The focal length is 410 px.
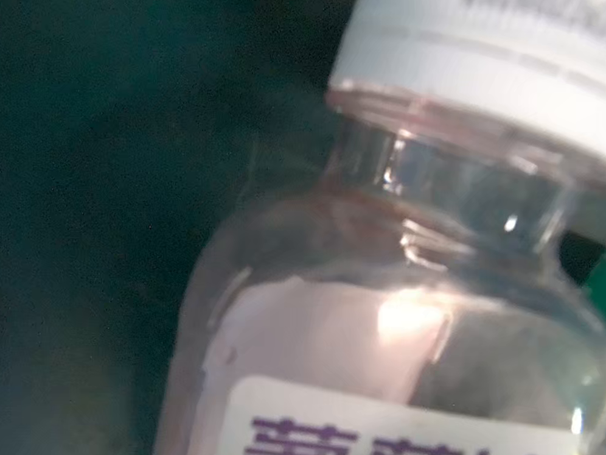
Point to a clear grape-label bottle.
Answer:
(383, 405)

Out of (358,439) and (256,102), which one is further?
(256,102)

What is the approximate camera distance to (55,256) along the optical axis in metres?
0.079

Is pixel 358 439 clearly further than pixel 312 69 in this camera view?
No

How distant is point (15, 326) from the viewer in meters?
0.081

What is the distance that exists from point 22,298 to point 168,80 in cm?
4.9

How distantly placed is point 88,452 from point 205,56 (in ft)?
0.281

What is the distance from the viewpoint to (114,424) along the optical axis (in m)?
0.090

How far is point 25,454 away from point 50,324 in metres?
0.034

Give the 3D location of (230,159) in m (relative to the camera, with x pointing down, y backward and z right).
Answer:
(-0.011, -0.080, -0.014)

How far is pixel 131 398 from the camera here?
0.291 feet

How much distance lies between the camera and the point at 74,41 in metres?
0.072

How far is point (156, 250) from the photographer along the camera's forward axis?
8.2cm

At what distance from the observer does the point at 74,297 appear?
8.1cm

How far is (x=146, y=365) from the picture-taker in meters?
0.087

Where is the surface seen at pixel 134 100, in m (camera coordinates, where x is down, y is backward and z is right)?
(-0.020, -0.075, -0.030)
